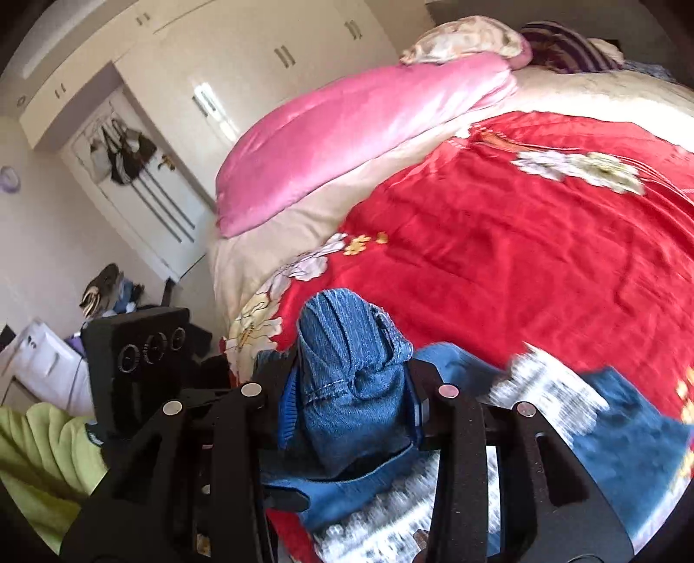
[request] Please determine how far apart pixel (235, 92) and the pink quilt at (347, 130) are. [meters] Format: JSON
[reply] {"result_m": 1.763}
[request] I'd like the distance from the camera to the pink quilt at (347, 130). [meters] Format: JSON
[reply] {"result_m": 0.591}
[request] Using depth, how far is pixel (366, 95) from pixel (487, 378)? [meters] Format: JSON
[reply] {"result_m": 0.727}
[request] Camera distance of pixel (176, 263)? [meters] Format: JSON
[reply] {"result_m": 2.474}
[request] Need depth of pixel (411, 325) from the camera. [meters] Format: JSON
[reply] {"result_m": 0.236}
